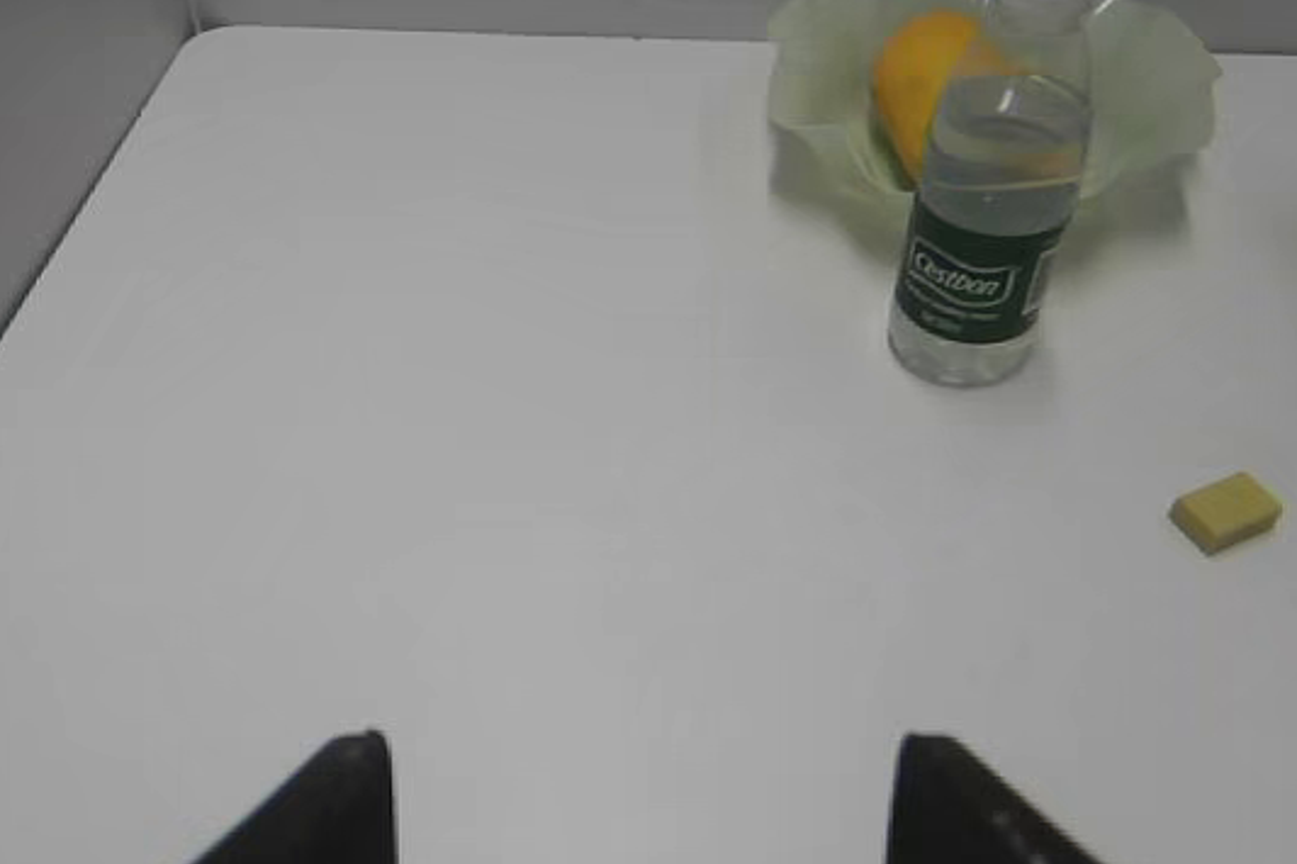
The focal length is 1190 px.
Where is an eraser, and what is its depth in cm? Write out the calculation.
Position in the image: (1225, 509)
Edge pixels: (1183, 532), (1272, 492)
Size in the image = sqrt((1272 - 1183)^2 + (532 - 492)^2) = 98 px
Real size ≈ 3.6 cm
Depth = focal length * real size / size in the image = 1190 * 3.6 / 98 = 43.7 cm
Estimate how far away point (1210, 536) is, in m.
0.429
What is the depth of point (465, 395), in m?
0.496
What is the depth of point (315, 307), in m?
0.534
